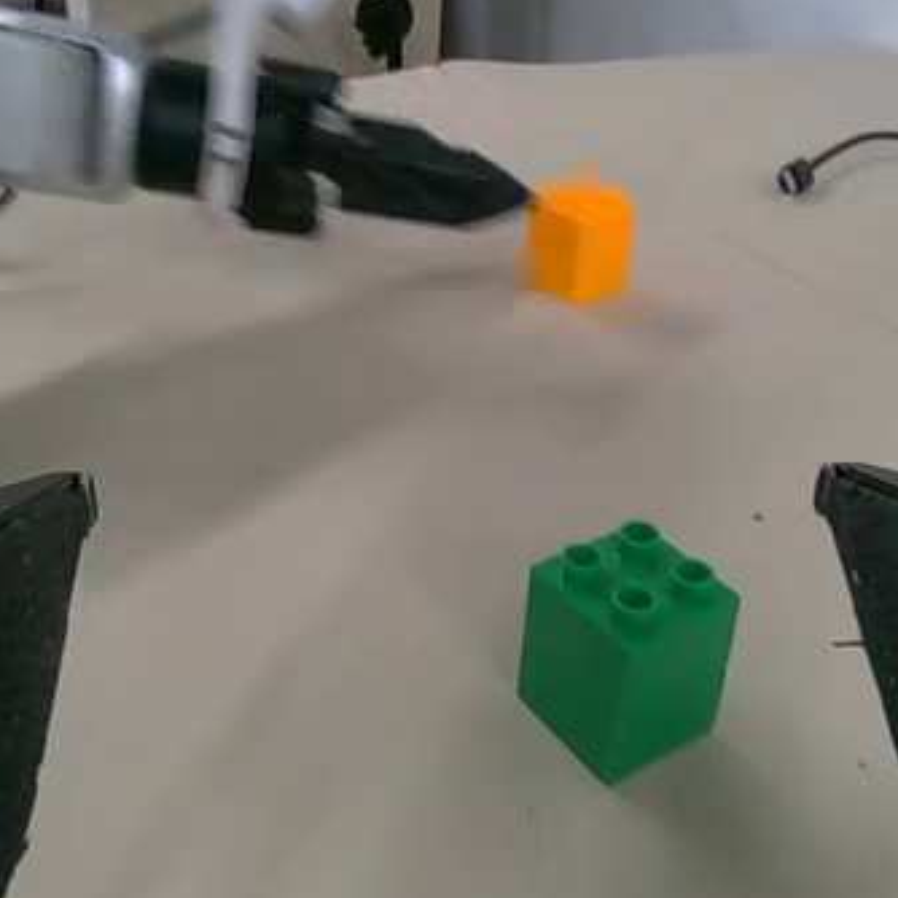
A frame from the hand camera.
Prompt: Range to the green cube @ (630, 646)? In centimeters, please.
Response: approx. 20.4 centimeters

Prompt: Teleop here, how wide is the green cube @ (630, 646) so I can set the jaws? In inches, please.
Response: approx. 2.1 inches

